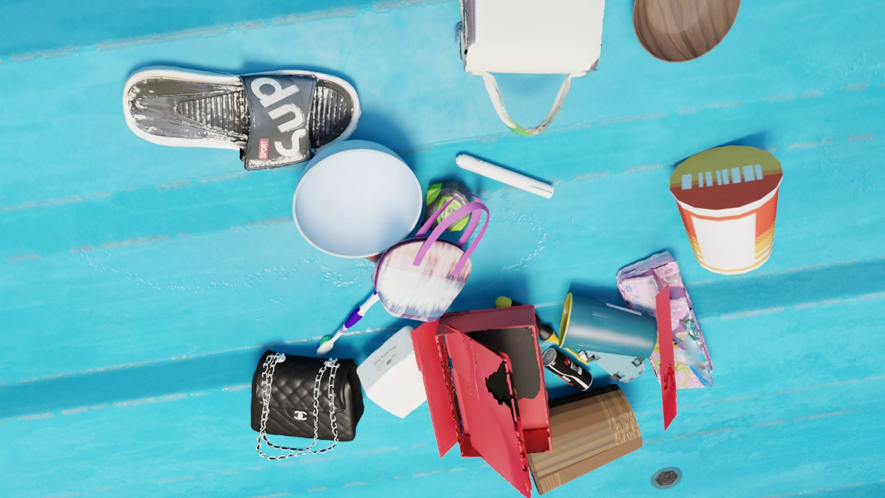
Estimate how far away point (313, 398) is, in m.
0.83
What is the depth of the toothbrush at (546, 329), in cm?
92.0
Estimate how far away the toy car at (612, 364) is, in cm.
94.8
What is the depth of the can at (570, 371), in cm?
95.3
